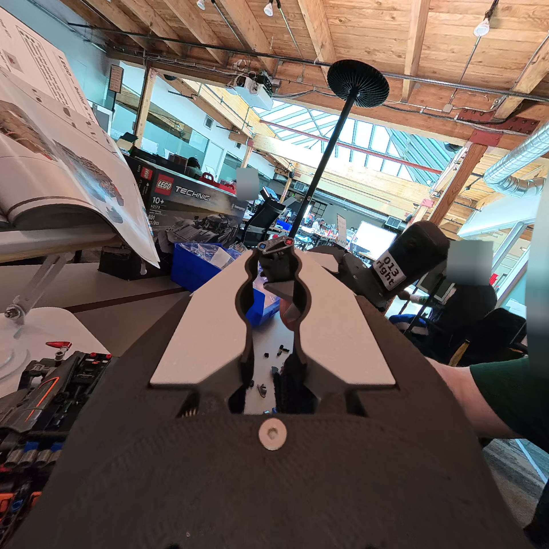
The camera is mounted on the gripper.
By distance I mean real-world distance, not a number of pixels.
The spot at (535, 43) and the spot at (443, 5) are 0.994 m apart.
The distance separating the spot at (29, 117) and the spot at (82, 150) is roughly 0.102 m.
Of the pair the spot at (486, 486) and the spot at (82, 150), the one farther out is the spot at (82, 150).
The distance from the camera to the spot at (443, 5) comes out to 2.340 m.
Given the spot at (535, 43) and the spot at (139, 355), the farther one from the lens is the spot at (535, 43).
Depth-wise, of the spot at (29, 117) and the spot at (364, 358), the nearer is the spot at (364, 358).
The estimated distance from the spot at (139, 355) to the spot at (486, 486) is 0.088 m.
